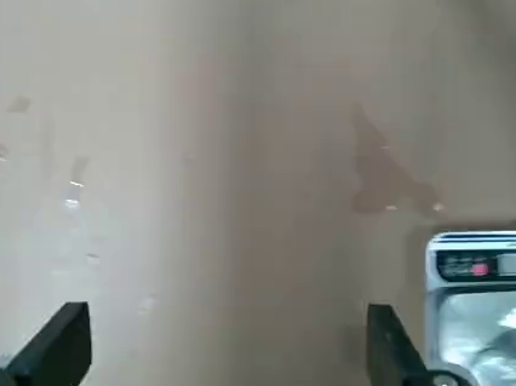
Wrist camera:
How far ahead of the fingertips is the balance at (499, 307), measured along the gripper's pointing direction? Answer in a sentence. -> Moving straight along its axis, the tool tip reaches the level of the balance at (499, 307) after 29.3cm.
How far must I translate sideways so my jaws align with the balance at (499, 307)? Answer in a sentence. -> The lateral move that lines the hand up with the balance at (499, 307) is 24.3cm to the right.
